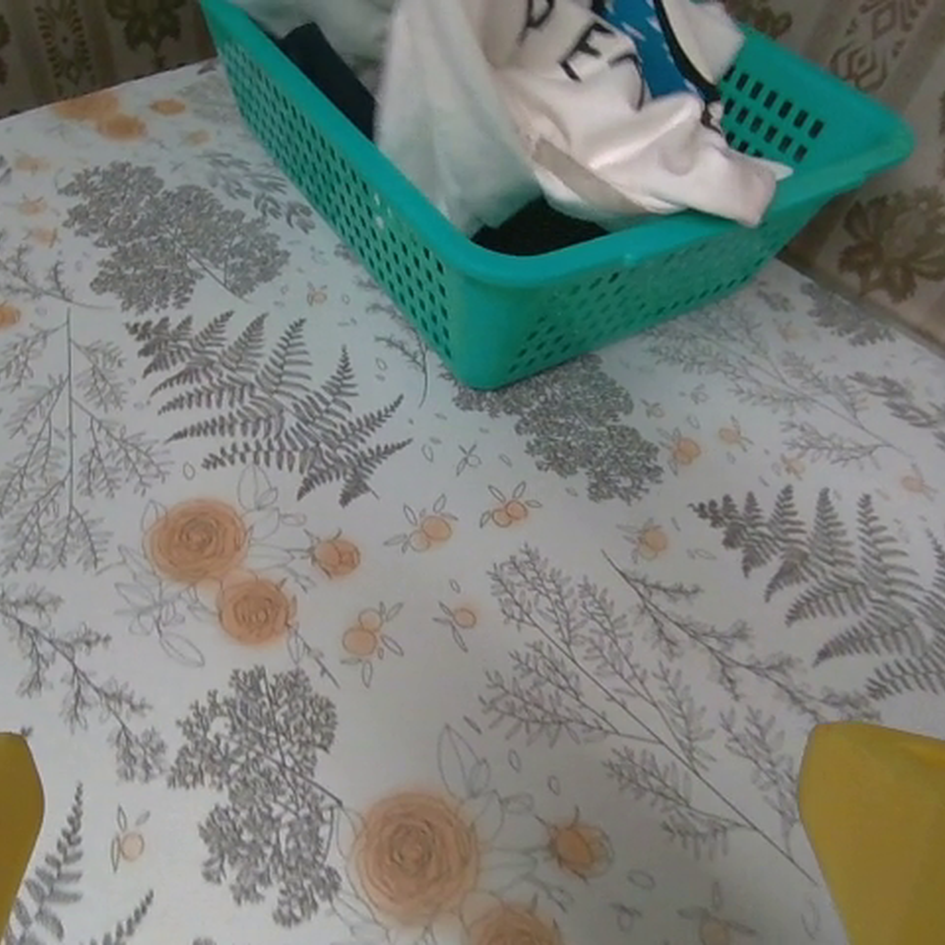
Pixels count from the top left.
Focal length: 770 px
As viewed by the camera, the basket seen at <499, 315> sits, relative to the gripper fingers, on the right.
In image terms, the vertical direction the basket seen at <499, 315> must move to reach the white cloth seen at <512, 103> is up.
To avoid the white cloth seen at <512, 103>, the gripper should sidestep left.
